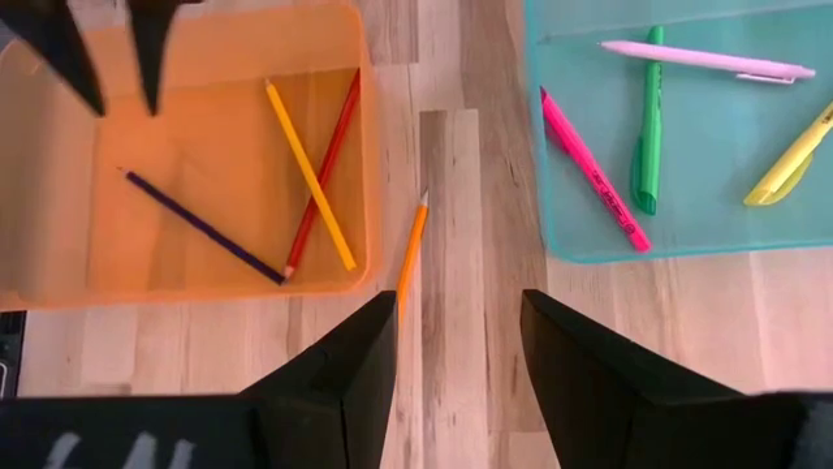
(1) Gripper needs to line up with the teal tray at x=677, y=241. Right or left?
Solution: Right
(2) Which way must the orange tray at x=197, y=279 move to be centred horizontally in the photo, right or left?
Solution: Right
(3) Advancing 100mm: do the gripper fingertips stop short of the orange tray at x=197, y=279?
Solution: Yes
